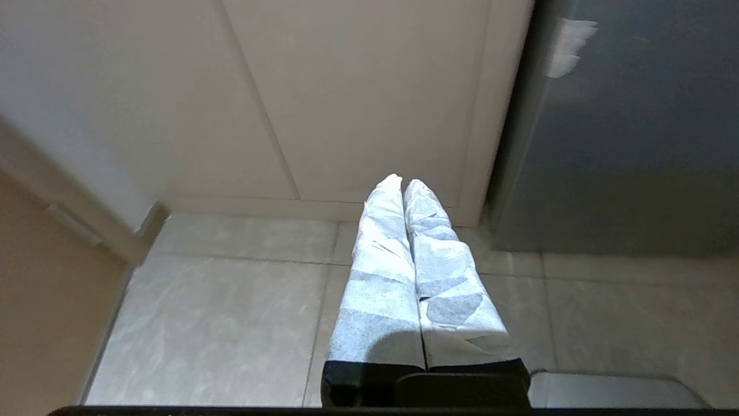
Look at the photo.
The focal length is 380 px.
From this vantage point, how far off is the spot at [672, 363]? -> The spot at [672, 363] sits about 88.9 centimeters away.
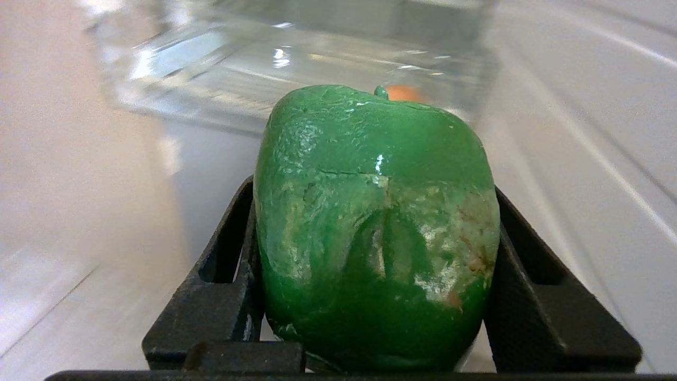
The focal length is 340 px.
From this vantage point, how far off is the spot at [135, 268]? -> The spot at [135, 268] sits about 122.7 centimeters away.
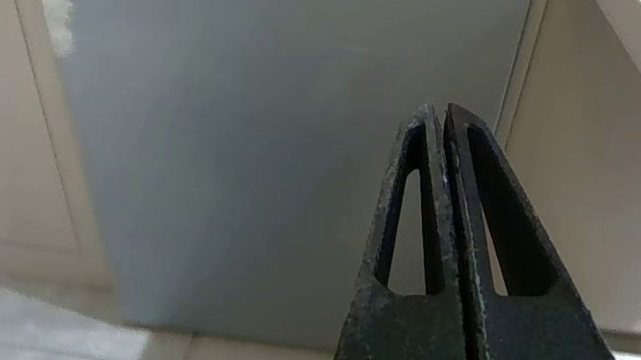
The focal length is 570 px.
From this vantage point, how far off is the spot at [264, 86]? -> The spot at [264, 86] sits about 79.4 centimeters away.
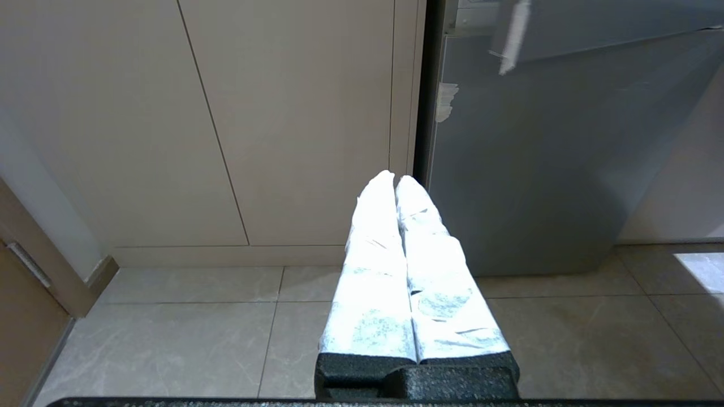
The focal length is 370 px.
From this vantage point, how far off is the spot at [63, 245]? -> The spot at [63, 245] sits about 108.0 centimeters away.
